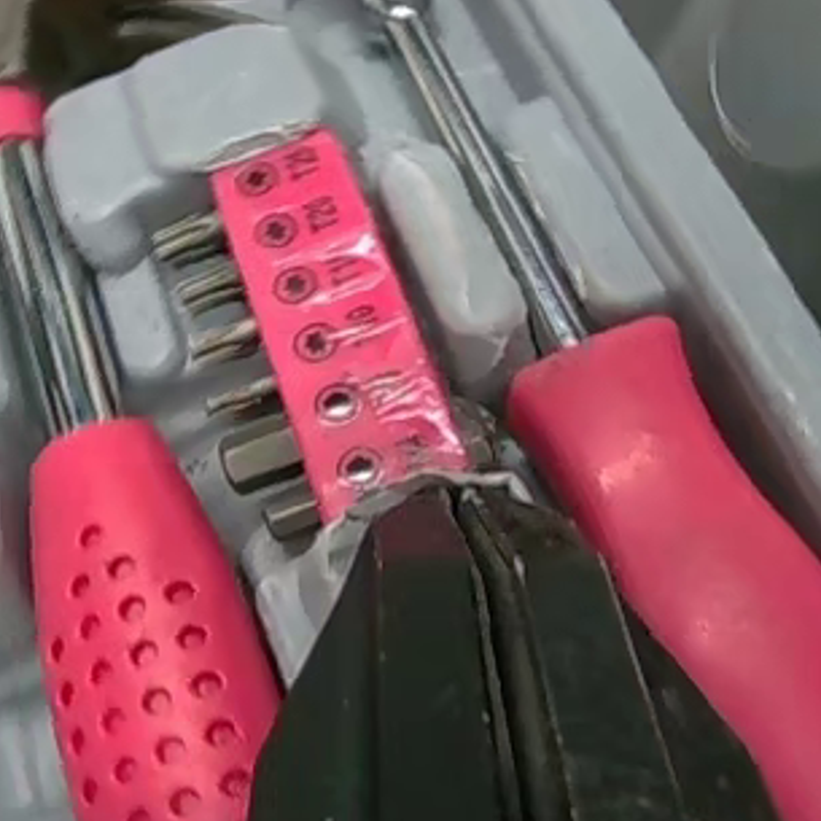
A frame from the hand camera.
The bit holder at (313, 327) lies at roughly 10 cm from the camera.
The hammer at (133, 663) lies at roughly 9 cm from the camera.
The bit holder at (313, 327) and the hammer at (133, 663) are 4 cm apart.
